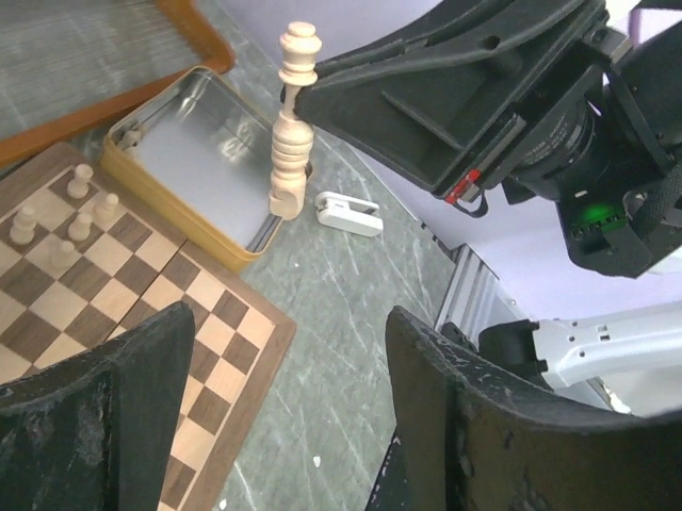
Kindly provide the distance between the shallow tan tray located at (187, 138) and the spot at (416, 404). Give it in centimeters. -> 48.9 cm
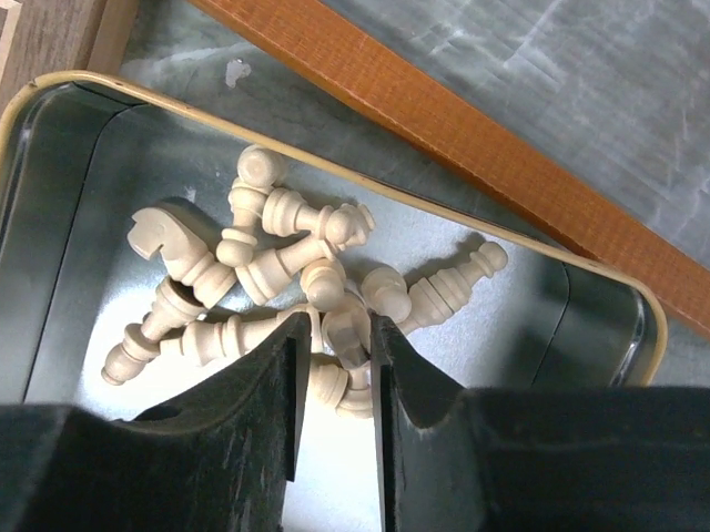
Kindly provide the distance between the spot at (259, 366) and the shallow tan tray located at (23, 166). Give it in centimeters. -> 8.0 cm
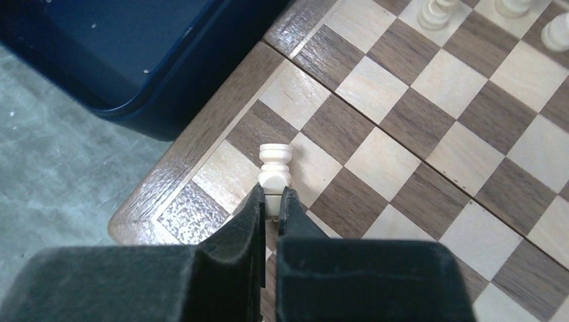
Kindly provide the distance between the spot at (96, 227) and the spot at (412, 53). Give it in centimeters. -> 22.6 cm
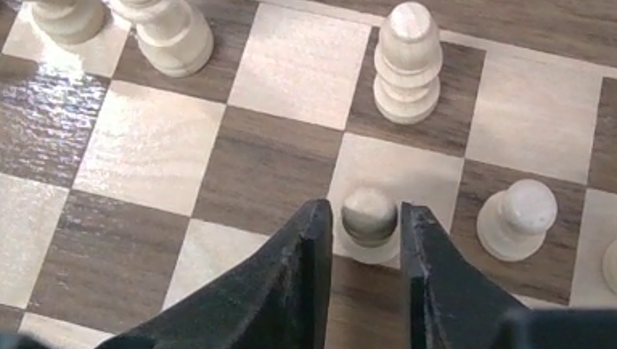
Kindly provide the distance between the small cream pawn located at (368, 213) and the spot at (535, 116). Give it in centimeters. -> 5.5 cm
